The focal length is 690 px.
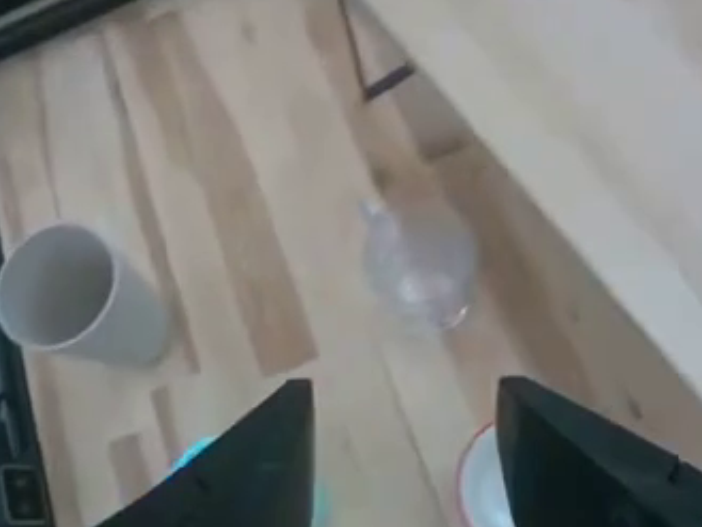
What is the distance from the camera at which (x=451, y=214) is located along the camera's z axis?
538mm

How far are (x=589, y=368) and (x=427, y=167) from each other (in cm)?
19.7

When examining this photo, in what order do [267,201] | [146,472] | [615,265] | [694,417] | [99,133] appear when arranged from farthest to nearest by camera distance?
[99,133], [267,201], [146,472], [694,417], [615,265]

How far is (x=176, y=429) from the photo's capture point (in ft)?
1.696

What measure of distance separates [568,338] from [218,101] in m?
0.356

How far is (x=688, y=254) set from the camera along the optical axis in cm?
34.8

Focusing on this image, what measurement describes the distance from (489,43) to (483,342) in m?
0.206

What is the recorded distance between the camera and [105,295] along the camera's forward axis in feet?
1.739

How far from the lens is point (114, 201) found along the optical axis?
1.963 ft

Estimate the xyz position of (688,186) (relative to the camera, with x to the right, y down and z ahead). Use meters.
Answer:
(0.174, -0.039, 0.360)

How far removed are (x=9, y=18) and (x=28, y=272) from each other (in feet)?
1.159

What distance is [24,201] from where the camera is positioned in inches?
24.24

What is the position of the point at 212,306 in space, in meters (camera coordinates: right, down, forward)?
(-0.110, 0.034, 0.548)

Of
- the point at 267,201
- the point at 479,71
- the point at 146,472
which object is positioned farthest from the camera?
the point at 267,201

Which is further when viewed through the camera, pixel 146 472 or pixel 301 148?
pixel 301 148

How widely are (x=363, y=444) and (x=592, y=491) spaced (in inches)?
16.85

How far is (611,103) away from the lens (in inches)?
15.14

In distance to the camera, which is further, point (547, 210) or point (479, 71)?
point (479, 71)

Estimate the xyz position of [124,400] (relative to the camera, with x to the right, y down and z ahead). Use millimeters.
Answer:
(-176, 106, 533)

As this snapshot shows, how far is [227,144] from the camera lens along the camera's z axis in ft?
1.959

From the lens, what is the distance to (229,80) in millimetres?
620

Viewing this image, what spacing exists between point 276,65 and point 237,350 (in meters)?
0.258

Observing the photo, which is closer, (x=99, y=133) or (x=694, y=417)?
(x=694, y=417)
